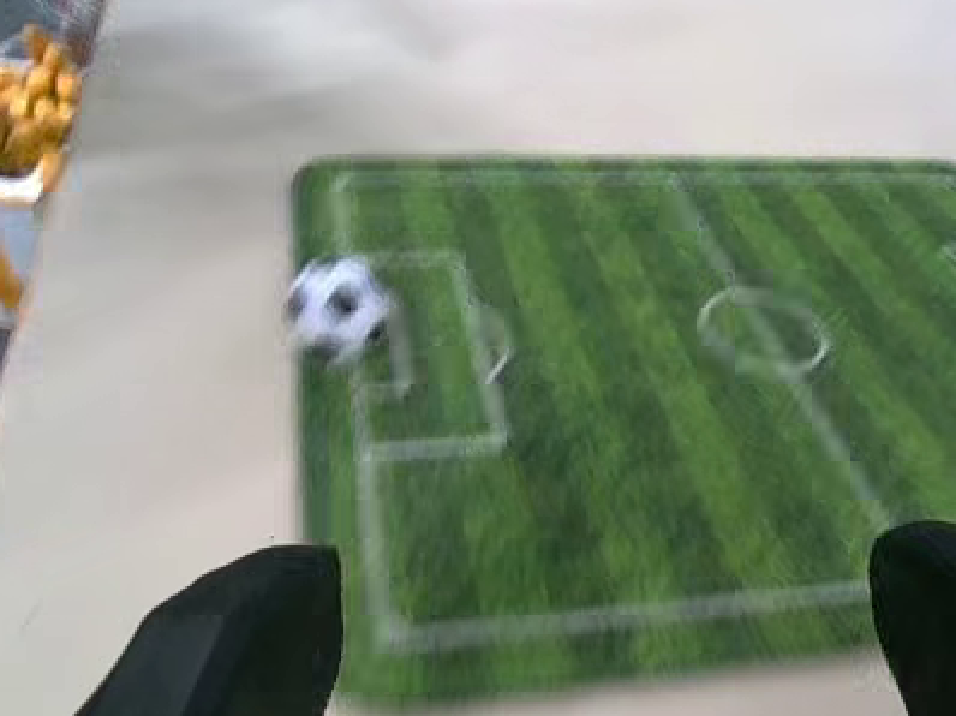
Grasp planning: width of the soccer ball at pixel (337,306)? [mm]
Approximately 22 millimetres

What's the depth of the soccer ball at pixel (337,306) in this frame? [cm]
Approximately 21.0 centimetres

